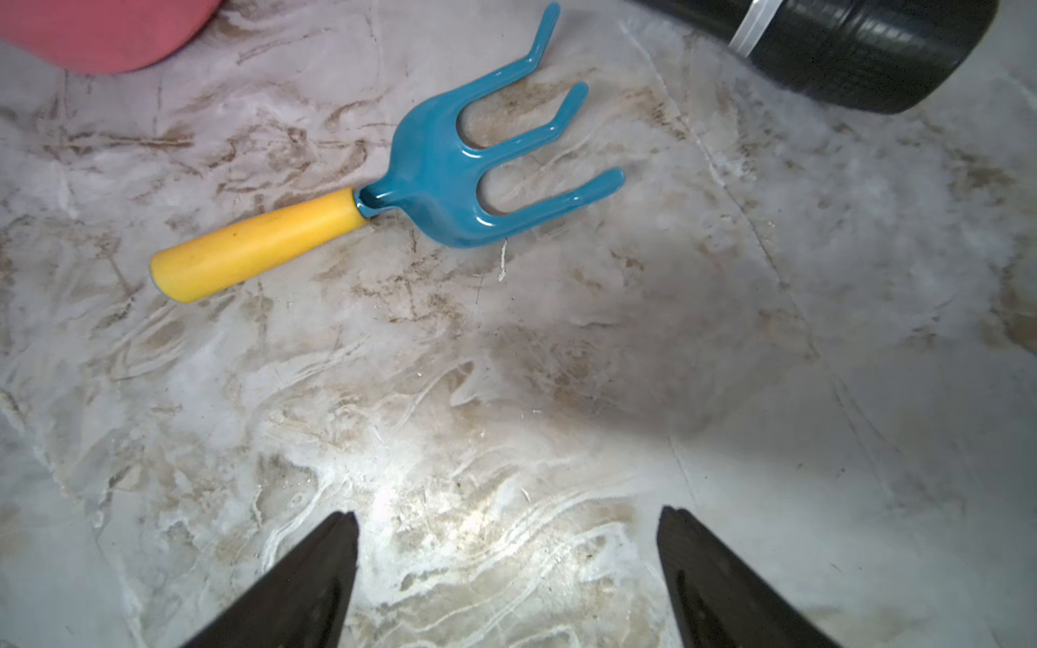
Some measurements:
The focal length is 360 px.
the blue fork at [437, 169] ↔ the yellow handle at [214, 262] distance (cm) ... 11
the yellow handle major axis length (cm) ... 10
